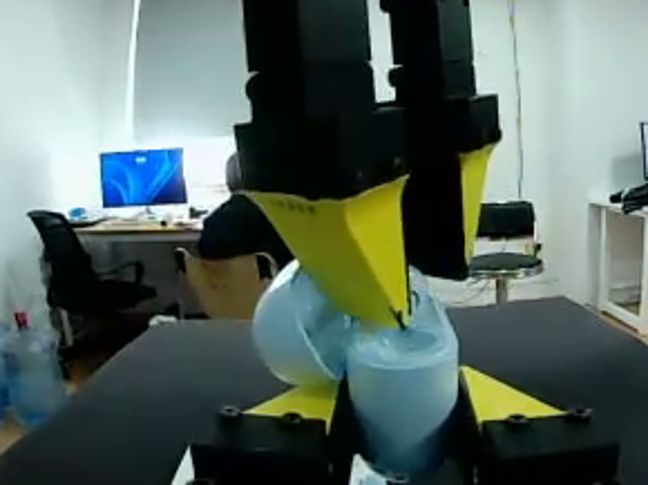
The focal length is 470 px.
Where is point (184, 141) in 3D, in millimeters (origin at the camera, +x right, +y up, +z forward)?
(-918, 626, 2913)

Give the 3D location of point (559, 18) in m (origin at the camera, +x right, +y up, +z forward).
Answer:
(1.540, 1.487, 2.593)

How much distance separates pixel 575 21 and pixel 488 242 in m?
1.642

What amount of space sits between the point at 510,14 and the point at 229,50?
6.169 ft

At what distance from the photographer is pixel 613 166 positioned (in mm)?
2509

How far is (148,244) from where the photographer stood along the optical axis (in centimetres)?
276.9

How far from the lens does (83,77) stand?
8.954 feet

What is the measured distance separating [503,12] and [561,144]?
3.192ft

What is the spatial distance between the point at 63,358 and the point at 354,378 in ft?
9.012

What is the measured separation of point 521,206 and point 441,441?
2.025 metres

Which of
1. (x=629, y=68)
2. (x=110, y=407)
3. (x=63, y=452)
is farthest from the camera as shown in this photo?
(x=629, y=68)

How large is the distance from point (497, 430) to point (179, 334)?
0.660 metres

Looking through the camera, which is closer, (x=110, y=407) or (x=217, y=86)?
(x=110, y=407)

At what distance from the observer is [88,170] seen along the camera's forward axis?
9.412 ft

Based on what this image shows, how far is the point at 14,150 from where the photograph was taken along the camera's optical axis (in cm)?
213.0

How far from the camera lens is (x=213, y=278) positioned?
1732 millimetres

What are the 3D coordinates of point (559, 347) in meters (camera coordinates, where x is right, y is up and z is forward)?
(0.280, -0.134, 0.511)

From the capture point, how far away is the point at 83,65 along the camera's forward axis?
271.5cm

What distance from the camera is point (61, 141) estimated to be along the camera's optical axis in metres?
2.553

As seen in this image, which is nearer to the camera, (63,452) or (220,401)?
(63,452)

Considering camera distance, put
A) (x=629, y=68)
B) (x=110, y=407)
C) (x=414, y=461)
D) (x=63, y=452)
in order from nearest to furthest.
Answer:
(x=414, y=461)
(x=63, y=452)
(x=110, y=407)
(x=629, y=68)

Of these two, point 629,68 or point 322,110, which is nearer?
point 322,110

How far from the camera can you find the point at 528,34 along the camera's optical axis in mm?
2676
